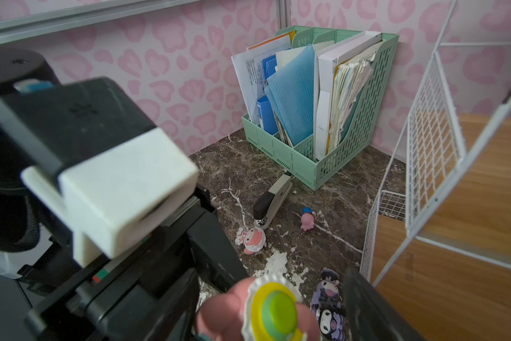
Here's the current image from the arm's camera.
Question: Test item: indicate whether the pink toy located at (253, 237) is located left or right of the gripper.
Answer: left

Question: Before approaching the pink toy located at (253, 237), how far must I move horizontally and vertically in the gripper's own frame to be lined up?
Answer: left: 37 mm and down: 205 mm

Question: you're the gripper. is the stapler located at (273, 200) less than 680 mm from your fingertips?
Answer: yes

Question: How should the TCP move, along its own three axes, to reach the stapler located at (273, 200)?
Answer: right: 3 mm, down: 170 mm and forward: 309 mm

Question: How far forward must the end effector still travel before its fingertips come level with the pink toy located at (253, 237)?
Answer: 234 mm

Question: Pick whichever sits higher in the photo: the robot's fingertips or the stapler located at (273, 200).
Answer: the stapler located at (273, 200)

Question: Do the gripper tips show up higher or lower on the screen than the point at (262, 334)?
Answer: higher

